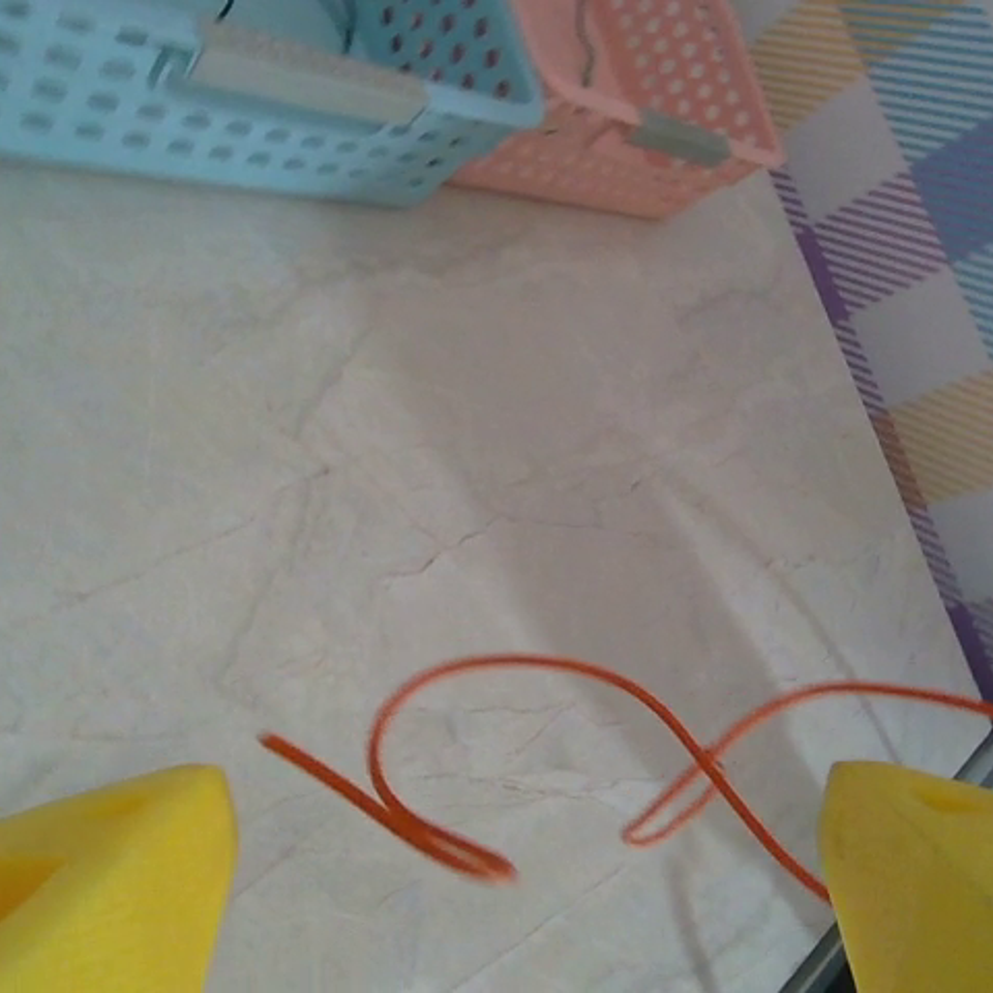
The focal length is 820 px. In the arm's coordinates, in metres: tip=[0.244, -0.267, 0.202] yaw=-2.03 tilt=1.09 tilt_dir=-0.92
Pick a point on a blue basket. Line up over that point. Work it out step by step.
Blue basket: pixel (50, 81)
Where the gripper would land: (84, 862)
Offset right in the image ~ -0.067 m
Offset up in the image ~ 0.201 m
Image right, in the arm's axes = (cos(yaw), sin(yaw)) = (cos(-2.03), sin(-2.03)) = (-0.443, -0.896)
Image up, in the arm's axes = (-sin(yaw), cos(yaw)) = (0.896, -0.443)
Move = offset right * image right + offset up * image up = -0.067 * (-0.443, -0.896) + 0.201 * (0.896, -0.443) = (0.210, -0.029) m
Goal = tip + move = (0.244, -0.267) + (0.210, -0.029) = (0.454, -0.296) m
Distance to move = sqrt(0.210**2 + (-0.029)**2) = 0.212 m
Lined up to begin with (within 0.02 m)? 0.212 >= 0.02, so no
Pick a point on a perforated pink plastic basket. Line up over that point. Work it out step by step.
Perforated pink plastic basket: pixel (658, 123)
Where the gripper would land: (84, 862)
Offset right in the image ~ 0.154 m
Offset up in the image ~ 0.314 m
Image right, in the arm's axes = (cos(yaw), sin(yaw)) = (cos(-2.03), sin(-2.03)) = (-0.443, -0.896)
Image up, in the arm's axes = (-sin(yaw), cos(yaw)) = (0.896, -0.443)
Move = offset right * image right + offset up * image up = 0.154 * (-0.443, -0.896) + 0.314 * (0.896, -0.443) = (0.213, -0.277) m
Goal = tip + move = (0.244, -0.267) + (0.213, -0.277) = (0.457, -0.544) m
Distance to move = sqrt(0.213**2 + (-0.277)**2) = 0.349 m
Lined up to begin with (within 0.02 m)? 0.349 >= 0.02, so no
